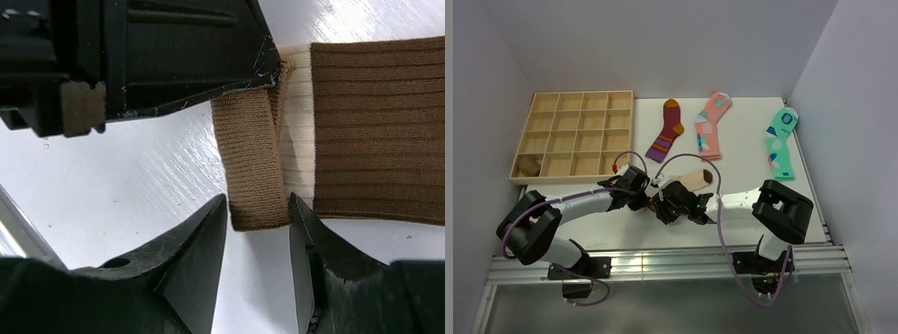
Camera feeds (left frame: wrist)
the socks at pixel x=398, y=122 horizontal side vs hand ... Right
